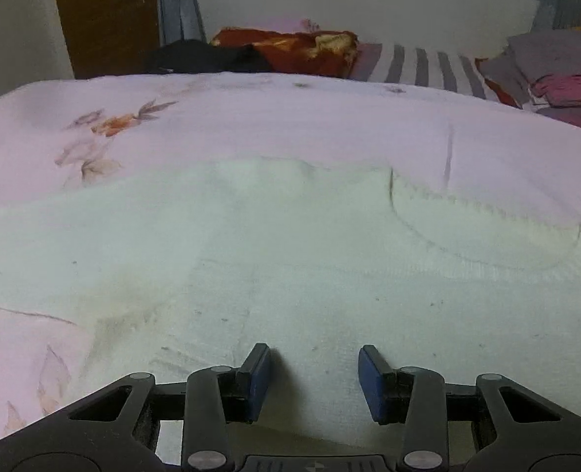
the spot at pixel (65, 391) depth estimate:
14.5 centimeters
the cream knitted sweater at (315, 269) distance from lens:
19.4 centimeters
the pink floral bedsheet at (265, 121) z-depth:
32.3 centimeters
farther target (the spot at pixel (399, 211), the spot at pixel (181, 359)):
The spot at pixel (399, 211)
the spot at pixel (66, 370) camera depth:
15.5 centimeters
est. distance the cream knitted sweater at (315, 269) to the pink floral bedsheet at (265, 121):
18.2 centimeters
